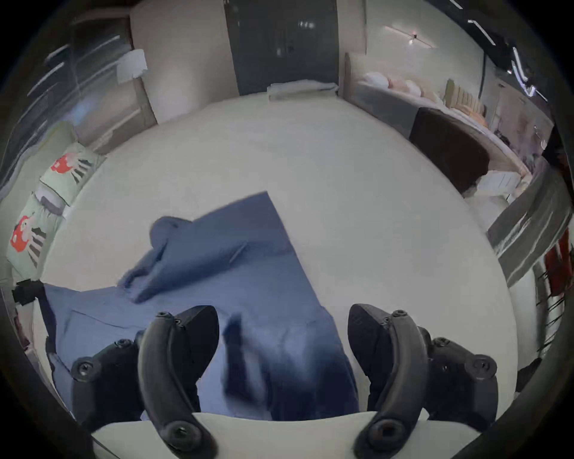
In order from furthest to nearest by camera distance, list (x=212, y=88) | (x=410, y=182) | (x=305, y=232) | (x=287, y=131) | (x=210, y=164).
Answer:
(x=212, y=88)
(x=287, y=131)
(x=210, y=164)
(x=410, y=182)
(x=305, y=232)

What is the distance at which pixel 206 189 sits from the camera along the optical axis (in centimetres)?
23.1

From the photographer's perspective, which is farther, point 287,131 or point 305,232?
point 287,131

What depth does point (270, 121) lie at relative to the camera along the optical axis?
15.00 inches

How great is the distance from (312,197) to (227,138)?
0.277 meters

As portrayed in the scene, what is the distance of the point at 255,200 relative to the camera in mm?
202

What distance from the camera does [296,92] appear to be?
54.7 cm

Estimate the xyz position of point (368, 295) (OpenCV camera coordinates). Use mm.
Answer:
(71, 57, 131)

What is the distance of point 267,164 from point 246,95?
2.565 feet

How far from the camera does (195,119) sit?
532 mm

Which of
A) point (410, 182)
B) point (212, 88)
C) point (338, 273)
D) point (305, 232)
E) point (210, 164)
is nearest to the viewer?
point (338, 273)

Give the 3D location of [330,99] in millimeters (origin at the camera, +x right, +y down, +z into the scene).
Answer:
(168, -509, 520)

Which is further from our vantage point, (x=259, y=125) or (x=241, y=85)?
(x=241, y=85)

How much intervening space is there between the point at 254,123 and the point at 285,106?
0.588 ft

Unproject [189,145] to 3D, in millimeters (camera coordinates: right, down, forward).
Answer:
(-251, -219, 354)

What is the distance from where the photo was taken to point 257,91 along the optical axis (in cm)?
184.1

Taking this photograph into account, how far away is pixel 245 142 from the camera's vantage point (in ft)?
1.029

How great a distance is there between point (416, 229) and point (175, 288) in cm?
30.2

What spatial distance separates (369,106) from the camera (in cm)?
150.7

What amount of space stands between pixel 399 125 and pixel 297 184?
1.668m

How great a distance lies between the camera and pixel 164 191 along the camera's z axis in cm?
24.4

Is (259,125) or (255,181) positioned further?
(259,125)

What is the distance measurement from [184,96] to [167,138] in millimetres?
2194
